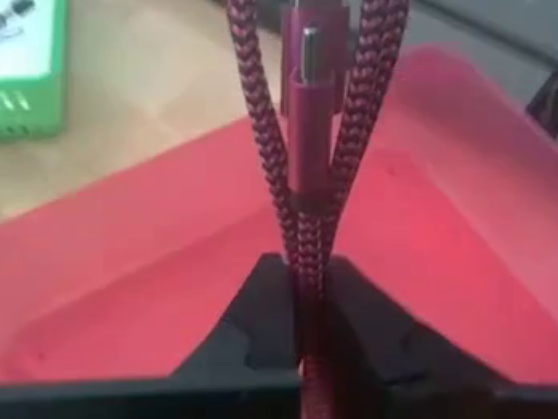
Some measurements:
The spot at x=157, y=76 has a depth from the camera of 32 cm.
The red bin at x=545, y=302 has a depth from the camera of 27 cm.
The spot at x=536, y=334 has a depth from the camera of 27 cm.
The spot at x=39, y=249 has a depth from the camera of 21 cm.
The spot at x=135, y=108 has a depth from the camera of 31 cm.
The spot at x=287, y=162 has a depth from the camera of 9 cm.
